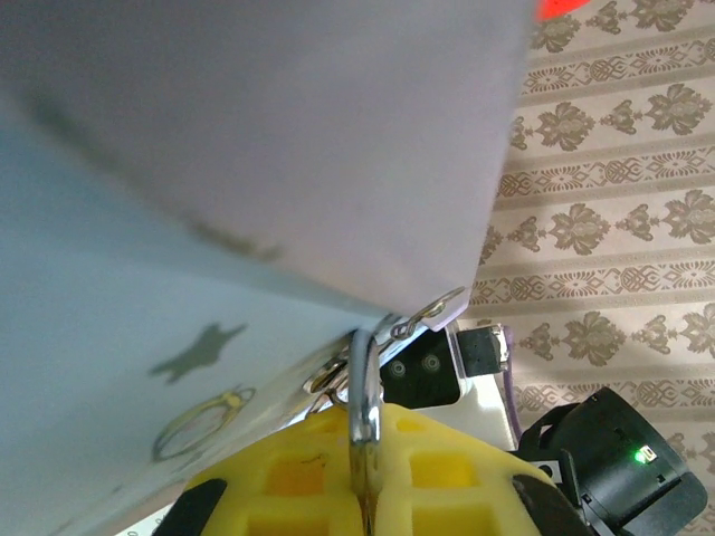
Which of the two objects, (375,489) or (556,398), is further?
(556,398)

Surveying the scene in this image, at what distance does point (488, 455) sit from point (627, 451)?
204 mm

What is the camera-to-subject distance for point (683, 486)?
21.8 centimetres

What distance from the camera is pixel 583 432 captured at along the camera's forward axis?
23.7 centimetres

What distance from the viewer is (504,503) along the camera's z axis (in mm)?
57

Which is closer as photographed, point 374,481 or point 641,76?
point 374,481

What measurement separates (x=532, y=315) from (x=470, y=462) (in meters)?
0.537

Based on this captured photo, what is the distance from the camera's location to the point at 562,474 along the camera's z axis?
18.1 cm

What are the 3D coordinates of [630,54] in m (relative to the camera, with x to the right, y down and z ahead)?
(0.358, -0.285, 0.572)

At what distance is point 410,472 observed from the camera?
0.067 meters

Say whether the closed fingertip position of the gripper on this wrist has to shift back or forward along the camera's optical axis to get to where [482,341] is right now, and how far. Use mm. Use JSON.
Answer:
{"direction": "forward", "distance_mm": 119}

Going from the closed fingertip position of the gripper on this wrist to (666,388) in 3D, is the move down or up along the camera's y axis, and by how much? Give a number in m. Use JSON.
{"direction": "down", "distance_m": 0.111}

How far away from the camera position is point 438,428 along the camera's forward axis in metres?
0.079

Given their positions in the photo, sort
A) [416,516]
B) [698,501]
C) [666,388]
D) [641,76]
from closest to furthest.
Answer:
[416,516], [698,501], [666,388], [641,76]

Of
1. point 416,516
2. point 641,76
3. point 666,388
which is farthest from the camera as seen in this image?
point 641,76

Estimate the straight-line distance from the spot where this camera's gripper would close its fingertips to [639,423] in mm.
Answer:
202

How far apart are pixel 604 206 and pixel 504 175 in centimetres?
13.3

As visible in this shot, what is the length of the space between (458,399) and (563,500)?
0.492ft

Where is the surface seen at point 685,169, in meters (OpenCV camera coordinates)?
(0.410, -0.126, 0.544)

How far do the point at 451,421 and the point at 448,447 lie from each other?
0.144m

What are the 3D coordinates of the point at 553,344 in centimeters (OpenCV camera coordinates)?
(24.6, 9.7, 55.5)

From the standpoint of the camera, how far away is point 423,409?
8.25 inches

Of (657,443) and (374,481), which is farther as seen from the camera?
(657,443)

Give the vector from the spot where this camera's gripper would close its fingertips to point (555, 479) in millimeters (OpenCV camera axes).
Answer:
(79, 54, 86)

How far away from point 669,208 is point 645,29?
0.243 m

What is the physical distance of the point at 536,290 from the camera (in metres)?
0.566

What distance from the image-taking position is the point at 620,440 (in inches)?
8.94
